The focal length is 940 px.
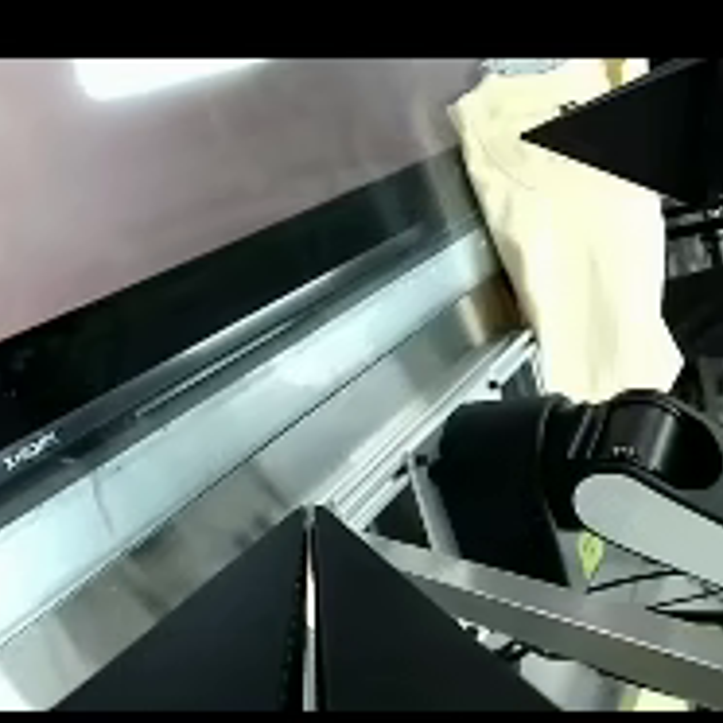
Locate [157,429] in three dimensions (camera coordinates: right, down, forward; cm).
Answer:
(-10.1, 3.4, 45.8)

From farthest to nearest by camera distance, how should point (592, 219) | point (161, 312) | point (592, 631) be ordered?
1. point (592, 219)
2. point (161, 312)
3. point (592, 631)

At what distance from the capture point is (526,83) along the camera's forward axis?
76.0cm

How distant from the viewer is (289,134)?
1.934 feet

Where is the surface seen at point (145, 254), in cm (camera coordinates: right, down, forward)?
(-11.1, -5.5, 47.7)

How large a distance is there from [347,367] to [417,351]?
9.3 cm

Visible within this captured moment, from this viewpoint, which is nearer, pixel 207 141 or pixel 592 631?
pixel 592 631

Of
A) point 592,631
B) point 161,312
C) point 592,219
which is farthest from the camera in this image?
point 592,219

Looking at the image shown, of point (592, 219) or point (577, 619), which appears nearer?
point (577, 619)

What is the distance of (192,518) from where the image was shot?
0.460 metres

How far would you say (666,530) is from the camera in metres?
0.553

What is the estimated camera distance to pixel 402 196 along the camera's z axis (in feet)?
2.279

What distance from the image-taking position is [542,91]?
0.766 metres

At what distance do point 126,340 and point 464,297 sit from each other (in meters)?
0.346

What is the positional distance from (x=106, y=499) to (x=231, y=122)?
24.1 centimetres

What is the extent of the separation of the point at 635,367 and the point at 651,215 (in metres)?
0.134

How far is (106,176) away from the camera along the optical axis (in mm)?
460

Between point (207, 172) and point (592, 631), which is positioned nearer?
point (592, 631)

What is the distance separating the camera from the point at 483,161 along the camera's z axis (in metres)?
0.755

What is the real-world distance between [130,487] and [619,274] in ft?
1.757

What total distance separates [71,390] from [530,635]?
0.755 feet

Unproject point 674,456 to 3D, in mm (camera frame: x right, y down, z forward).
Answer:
(183, 56, 559)

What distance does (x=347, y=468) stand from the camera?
0.569 meters
